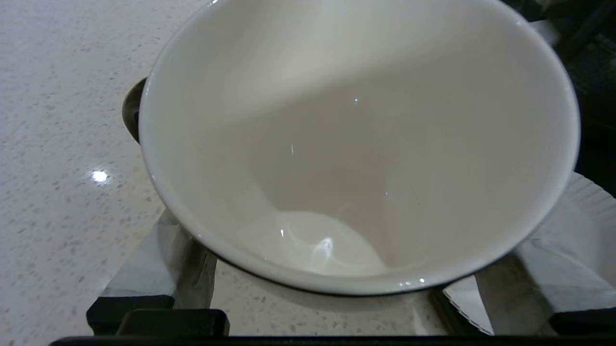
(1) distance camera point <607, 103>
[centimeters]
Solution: 18.1
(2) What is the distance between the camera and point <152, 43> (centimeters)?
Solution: 27.9
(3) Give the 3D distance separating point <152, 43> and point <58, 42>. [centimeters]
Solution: 9.4
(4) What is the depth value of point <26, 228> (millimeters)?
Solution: 211
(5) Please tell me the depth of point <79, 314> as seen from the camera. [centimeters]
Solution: 18.3
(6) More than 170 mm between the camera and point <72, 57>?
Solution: Yes
